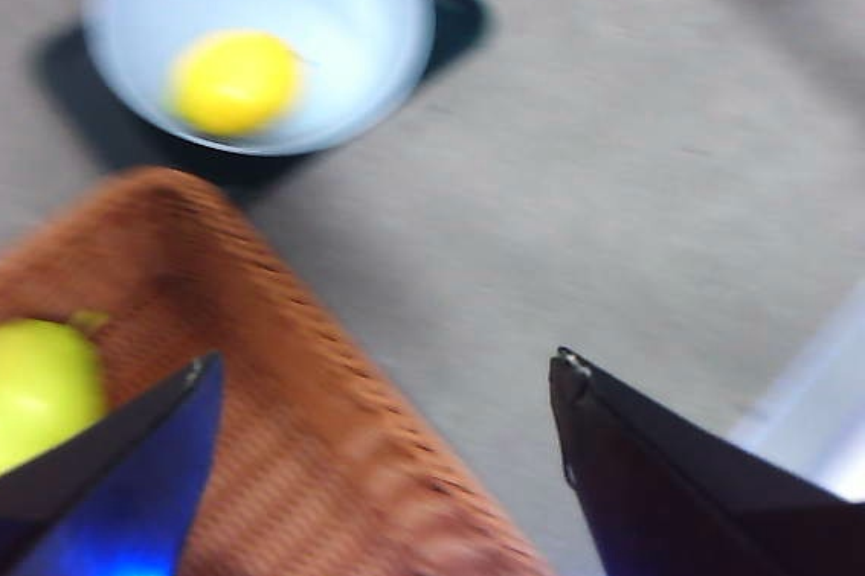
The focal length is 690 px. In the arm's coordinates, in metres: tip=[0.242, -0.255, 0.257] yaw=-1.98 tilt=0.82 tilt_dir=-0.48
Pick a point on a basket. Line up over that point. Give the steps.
Basket: at (287, 400)
Where the gripper would land: (358, 500)
Gap right in the picture ≈ -0.038 m
Gap up in the picture ≈ 0.048 m
Picture right, in the arm's axes = (cos(yaw), sin(yaw)) = (cos(-1.98), sin(-1.98)) = (-0.398, -0.917)
Picture up, in the arm's axes = (-sin(yaw), cos(yaw)) = (0.917, -0.398)
Move = gap right × picture right + gap up × picture up = -0.038 × (-0.398, -0.917) + 0.048 × (0.917, -0.398) = (0.059, 0.016) m
New position = tip + move = (0.242, -0.255) + (0.059, 0.016) = (0.301, -0.239) m
Distance to move = √(0.059² + 0.016²) = 0.061 m
Lined up to begin with (within 0.02 m)? 0.061 ≥ 0.02, so no
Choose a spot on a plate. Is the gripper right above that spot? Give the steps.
Plate: at (330, 3)
Where the gripper would land: (358, 500)
Gap right in the picture ≈ -0.023 m
Gap up in the picture ≈ 0.320 m
Picture right, in the arm's axes = (cos(yaw), sin(yaw)) = (cos(-1.98), sin(-1.98)) = (-0.398, -0.917)
Picture up, in the arm's axes = (-sin(yaw), cos(yaw)) = (0.917, -0.398)
Move = gap right × picture right + gap up × picture up = -0.023 × (-0.398, -0.917) + 0.320 × (0.917, -0.398) = (0.303, -0.106) m
New position = tip + move = (0.242, -0.255) + (0.303, -0.106) = (0.545, -0.361) m
Distance to move = √(0.303² + (-0.106)²) = 0.321 m
Lined up (within 0.02 m)? 0.321 ≥ 0.02, so no
